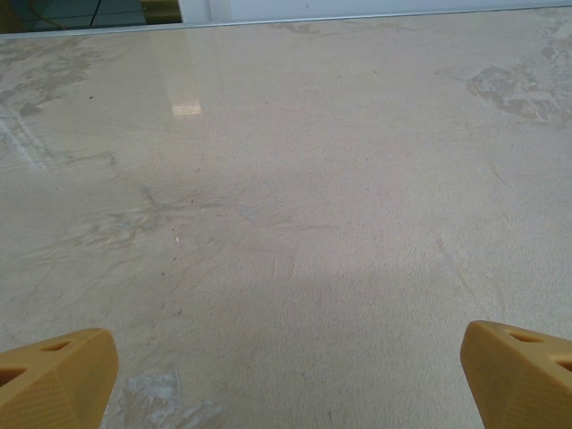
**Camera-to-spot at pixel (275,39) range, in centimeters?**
34.6

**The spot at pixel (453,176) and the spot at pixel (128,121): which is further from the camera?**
spot at pixel (128,121)

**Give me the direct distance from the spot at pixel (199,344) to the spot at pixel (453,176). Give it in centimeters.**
18.3

